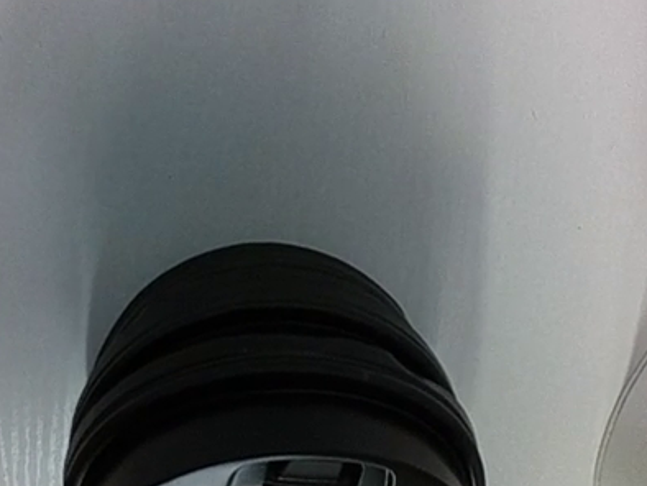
Which is farther away in this picture, the point at column 92, row 263 or the point at column 309, row 304?
1) the point at column 92, row 263
2) the point at column 309, row 304
1
How far away from the viewer does the point at column 186, row 383 sit?
1) 15.6 centimetres
2) 8.9 centimetres
2
Guess how far the point at column 138, row 478 is from the lens.
1) 11.6 centimetres
2) 8.2 centimetres
2
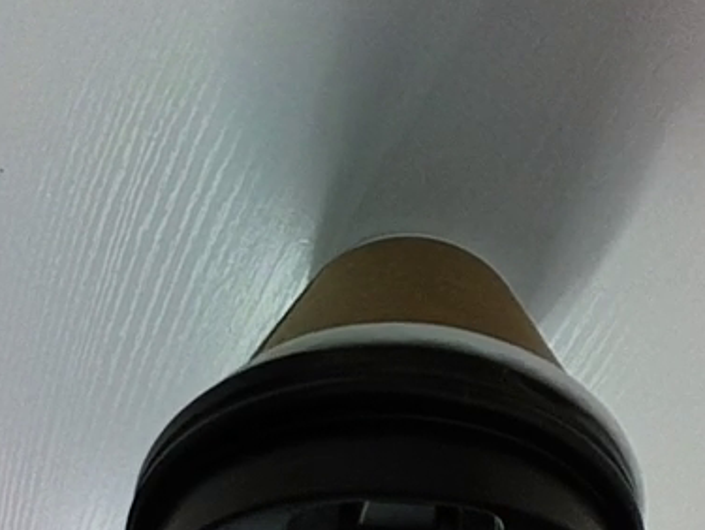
Which is farther away in this picture, the point at column 64, row 277 or the point at column 540, row 391?
1) the point at column 540, row 391
2) the point at column 64, row 277
2
How far away from the viewer does the point at column 232, row 301 sit?
1) 11.0 centimetres
2) 19.5 centimetres
3) 3.5 centimetres
4) 6.2 centimetres
2
Guess how far the point at column 271, row 290 is from the lens.
1) 47.4 centimetres
2) 12.2 centimetres
3) 19.2 centimetres
4) 30.2 centimetres
3
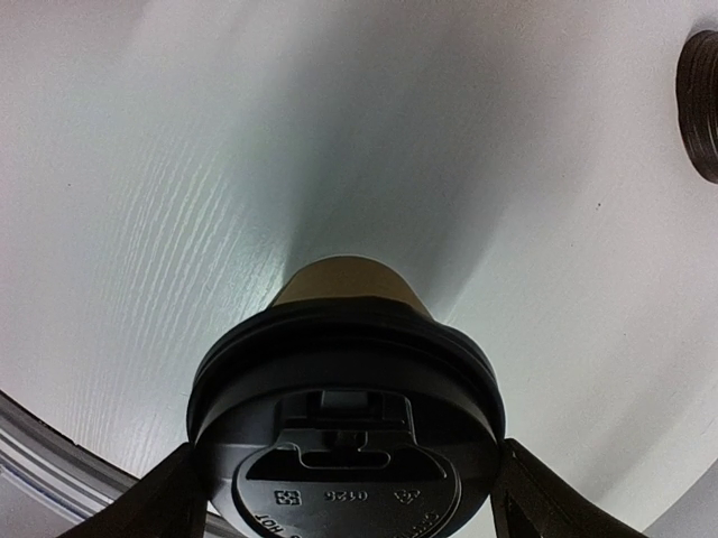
Which is farther away in this picture, the point at column 276, row 392 or the point at column 431, row 276?
1) the point at column 276, row 392
2) the point at column 431, row 276
2
How far away from the viewer does the point at column 653, row 224 sit?
1) 9.2 centimetres
2) 2.9 centimetres
3) 5.2 centimetres
4) 16.5 centimetres
4
Guess how far the point at column 453, row 411 is from the lens.
1) 27.2 centimetres
2) 7.5 centimetres
3) 14.3 centimetres
4) 3.9 centimetres
2
